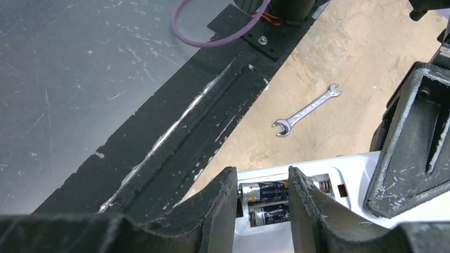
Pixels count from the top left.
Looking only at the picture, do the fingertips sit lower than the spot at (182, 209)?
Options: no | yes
no
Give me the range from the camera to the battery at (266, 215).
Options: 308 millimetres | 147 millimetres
147 millimetres
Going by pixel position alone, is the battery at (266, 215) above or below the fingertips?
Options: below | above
below
